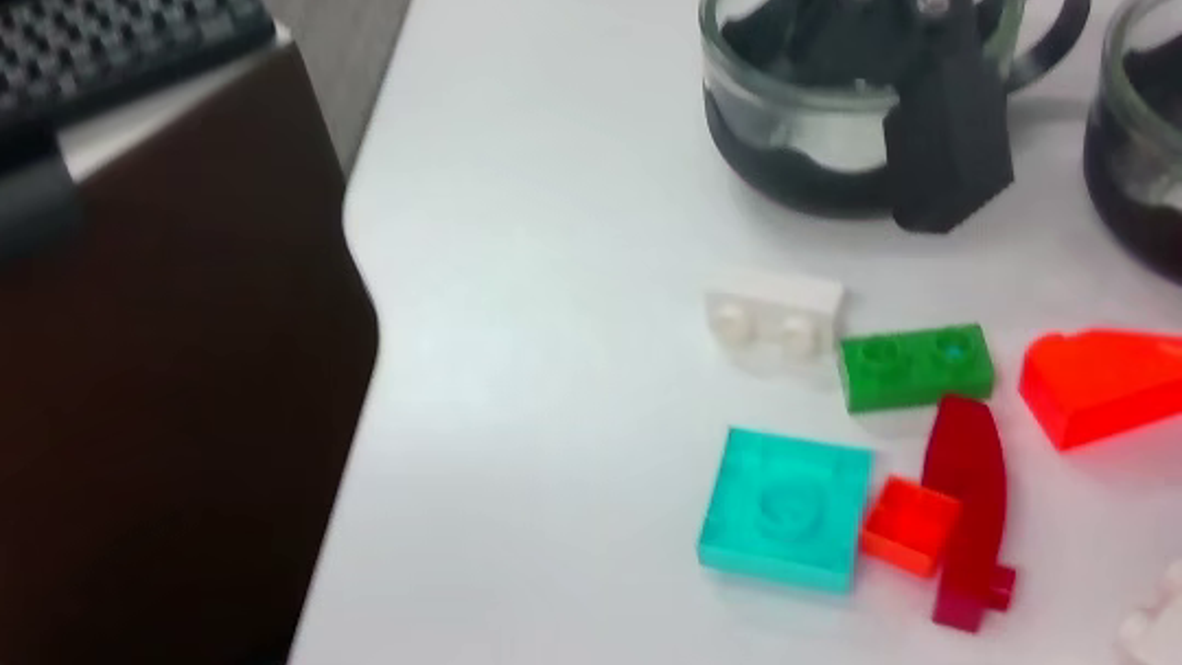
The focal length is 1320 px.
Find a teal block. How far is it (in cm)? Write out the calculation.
Location: (786, 508)
Edges: (711, 497), (862, 524)
Size in pixels = sqrt((862 - 711)^2 + (524 - 497)^2) = 153 px
True size ≈ 3.1 cm
Distance = focal length * true size / size in pixels = 1320 * 3.1 / 153 = 26.7 cm
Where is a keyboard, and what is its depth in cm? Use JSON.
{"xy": [47, 33], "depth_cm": 74.8}
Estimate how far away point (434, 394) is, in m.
0.330
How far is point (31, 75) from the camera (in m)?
0.727
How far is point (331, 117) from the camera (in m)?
1.490
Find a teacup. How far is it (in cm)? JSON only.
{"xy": [819, 136], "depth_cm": 30.8}
